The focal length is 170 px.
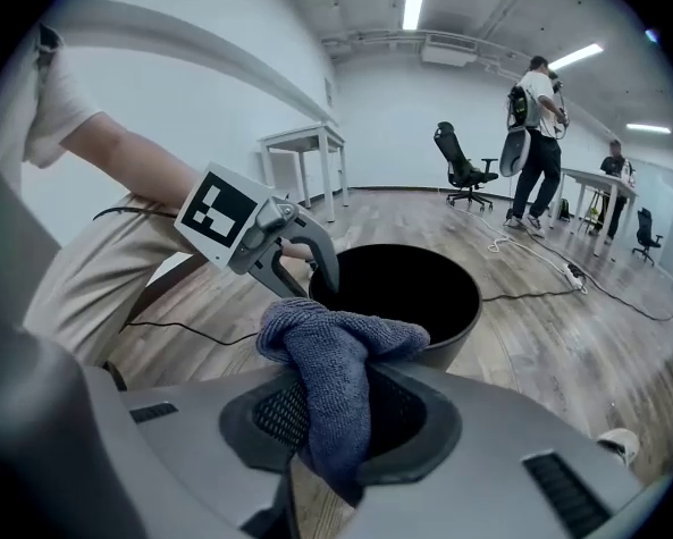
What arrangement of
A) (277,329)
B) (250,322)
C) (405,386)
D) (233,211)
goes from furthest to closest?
1. (250,322)
2. (233,211)
3. (277,329)
4. (405,386)

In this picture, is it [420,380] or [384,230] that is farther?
[384,230]

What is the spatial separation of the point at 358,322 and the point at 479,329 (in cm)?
51.3

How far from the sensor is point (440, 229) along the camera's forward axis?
3.624 ft

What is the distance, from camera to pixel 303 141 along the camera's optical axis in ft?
4.037

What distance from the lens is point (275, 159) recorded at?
1.510m

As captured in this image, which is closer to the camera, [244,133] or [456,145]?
[244,133]

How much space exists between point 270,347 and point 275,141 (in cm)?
158.0

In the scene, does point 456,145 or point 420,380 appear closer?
point 420,380

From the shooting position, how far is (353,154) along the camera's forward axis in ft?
10.529

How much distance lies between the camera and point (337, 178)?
3120 mm

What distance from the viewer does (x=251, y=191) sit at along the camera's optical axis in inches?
5.59

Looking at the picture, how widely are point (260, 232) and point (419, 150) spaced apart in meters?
3.908

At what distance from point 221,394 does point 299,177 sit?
91.09 inches

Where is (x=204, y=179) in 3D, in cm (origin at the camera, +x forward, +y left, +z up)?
(12.3, 11.9, 8.1)

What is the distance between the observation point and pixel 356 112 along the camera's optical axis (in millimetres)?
2739

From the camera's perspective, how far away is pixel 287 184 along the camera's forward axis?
5.872 ft

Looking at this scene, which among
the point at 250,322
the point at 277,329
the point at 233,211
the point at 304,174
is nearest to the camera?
the point at 277,329

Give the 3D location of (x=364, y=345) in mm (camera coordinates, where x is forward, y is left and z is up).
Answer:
(91, -16, -43)

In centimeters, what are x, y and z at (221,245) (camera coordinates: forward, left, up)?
(14.7, 11.0, 2.3)

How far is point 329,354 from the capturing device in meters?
0.082

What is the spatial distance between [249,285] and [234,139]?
46.94 inches

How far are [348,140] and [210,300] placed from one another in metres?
3.819
